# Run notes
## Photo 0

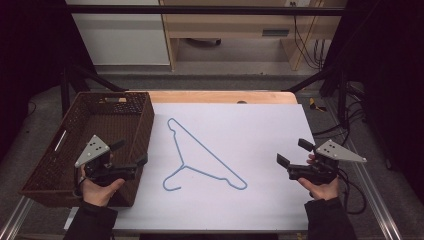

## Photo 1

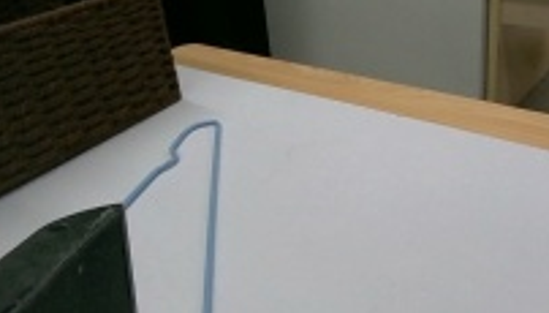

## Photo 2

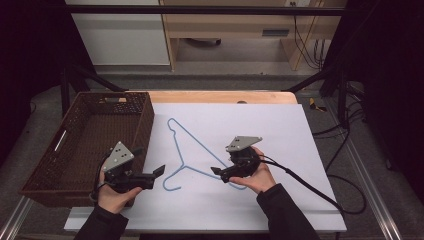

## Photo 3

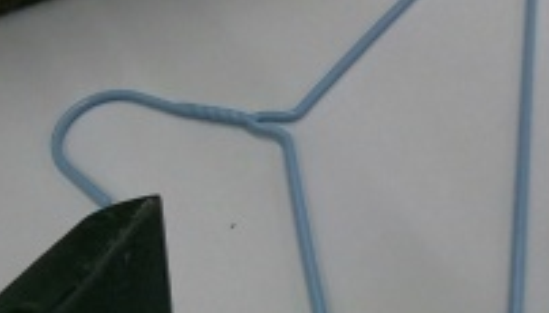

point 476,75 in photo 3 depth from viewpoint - 26.4 centimeters
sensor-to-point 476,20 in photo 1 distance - 146.7 centimeters
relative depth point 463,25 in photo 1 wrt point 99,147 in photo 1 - 94.2 centimeters
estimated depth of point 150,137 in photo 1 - 55.8 centimeters
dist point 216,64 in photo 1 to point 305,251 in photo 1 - 39.5 centimeters
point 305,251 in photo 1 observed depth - 37.9 centimeters
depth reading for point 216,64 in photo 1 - 72.4 centimeters
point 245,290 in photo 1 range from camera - 35.7 centimeters
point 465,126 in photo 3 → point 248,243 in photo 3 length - 10.5 centimeters
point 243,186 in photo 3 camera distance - 24.0 centimeters
